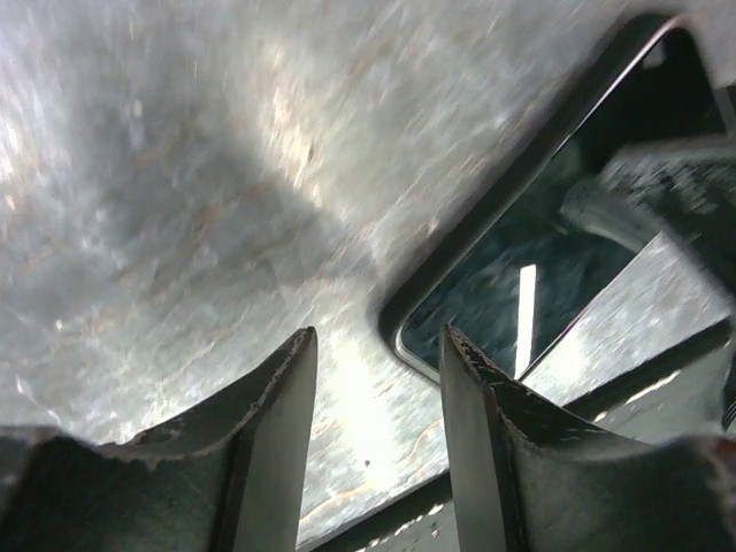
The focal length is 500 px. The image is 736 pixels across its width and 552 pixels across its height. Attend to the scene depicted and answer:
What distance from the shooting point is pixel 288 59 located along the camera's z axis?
129 millimetres

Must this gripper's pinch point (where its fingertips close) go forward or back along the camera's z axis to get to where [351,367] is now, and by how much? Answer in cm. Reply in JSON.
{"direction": "forward", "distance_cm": 3.2}

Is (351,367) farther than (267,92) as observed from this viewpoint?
Yes

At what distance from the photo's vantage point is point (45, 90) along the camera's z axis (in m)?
0.111

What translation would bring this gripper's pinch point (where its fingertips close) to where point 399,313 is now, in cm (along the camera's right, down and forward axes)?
(0.8, -0.6, 2.2)

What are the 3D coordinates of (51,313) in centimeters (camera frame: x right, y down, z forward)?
(-8.2, 1.0, 13.1)

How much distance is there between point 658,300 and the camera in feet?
0.815

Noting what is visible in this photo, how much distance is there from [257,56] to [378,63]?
34mm

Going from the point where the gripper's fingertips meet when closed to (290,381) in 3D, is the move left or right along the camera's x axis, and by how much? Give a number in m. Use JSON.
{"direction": "left", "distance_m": 0.019}

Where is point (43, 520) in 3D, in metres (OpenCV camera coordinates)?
(-0.021, 0.016, 0.032)

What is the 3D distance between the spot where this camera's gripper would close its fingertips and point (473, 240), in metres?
0.048

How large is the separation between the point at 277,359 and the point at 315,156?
0.061m

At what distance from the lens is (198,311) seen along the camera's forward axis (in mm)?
148

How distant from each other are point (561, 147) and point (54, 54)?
14.5cm

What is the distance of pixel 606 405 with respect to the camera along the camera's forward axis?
0.879 feet

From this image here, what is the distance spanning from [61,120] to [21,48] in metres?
0.015

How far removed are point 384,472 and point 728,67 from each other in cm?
22.3

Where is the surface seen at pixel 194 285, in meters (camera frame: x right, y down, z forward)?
(-0.049, 0.003, 0.144)

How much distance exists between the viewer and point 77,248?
0.418 ft

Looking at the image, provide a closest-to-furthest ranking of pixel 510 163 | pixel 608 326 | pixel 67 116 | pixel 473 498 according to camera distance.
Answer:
1. pixel 473 498
2. pixel 67 116
3. pixel 510 163
4. pixel 608 326

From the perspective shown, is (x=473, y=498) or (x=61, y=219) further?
(x=61, y=219)

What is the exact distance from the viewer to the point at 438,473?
23.1 cm

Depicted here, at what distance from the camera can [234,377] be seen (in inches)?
6.38

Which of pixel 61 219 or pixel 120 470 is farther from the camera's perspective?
pixel 61 219

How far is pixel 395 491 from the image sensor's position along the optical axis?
0.731ft

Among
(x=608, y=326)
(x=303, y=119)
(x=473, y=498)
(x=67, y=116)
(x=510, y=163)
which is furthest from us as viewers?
(x=608, y=326)
